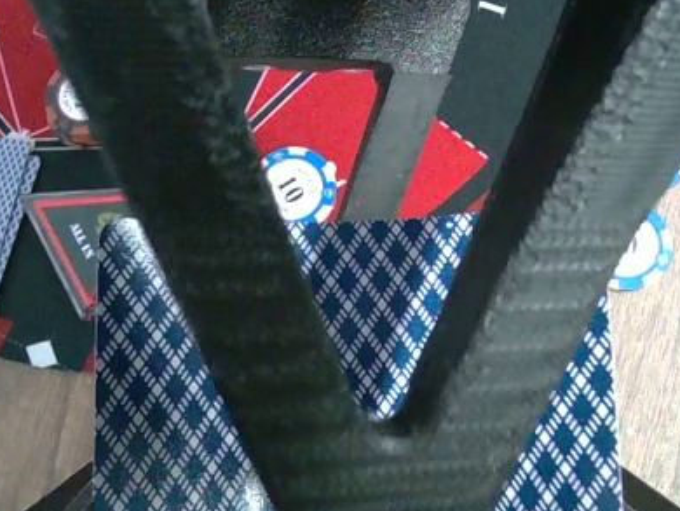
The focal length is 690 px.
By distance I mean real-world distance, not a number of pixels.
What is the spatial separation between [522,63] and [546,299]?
0.282 m

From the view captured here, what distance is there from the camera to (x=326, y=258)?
0.081m

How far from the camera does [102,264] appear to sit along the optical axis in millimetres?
79

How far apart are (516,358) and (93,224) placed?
0.969 ft

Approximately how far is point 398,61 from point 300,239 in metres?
0.060

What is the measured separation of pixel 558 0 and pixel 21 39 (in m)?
0.269

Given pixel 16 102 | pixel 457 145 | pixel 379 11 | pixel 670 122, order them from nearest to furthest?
pixel 670 122
pixel 379 11
pixel 457 145
pixel 16 102

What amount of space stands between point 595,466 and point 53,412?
0.291 m

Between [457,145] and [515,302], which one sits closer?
[515,302]

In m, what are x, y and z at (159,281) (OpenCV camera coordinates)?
(-0.021, 0.003, 0.079)

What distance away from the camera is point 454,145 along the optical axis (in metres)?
0.309

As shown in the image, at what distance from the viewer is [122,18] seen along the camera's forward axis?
4.2cm

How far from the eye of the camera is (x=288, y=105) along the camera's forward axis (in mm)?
324

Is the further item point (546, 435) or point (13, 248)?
point (13, 248)

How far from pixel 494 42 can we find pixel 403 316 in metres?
0.268

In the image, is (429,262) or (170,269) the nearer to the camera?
(170,269)

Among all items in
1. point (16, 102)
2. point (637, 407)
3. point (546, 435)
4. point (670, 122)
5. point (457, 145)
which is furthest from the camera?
point (16, 102)

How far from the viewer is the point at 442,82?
130 mm

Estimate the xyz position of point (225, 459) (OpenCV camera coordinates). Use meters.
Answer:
(-0.013, 0.022, 0.076)

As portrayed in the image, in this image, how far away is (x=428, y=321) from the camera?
0.079 m

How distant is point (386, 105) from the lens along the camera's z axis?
0.422ft

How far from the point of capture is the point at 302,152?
308mm

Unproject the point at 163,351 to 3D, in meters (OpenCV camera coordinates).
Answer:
(-0.020, 0.011, 0.077)
